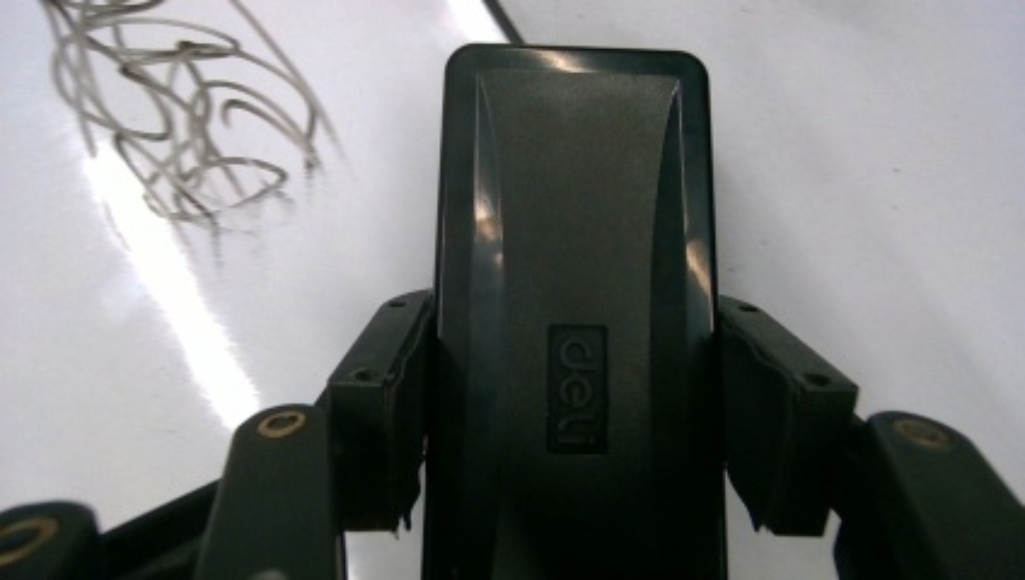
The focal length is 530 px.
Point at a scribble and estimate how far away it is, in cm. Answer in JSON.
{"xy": [201, 180], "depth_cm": 11.5}
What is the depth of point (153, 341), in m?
0.109
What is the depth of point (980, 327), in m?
0.129
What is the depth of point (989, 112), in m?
0.139
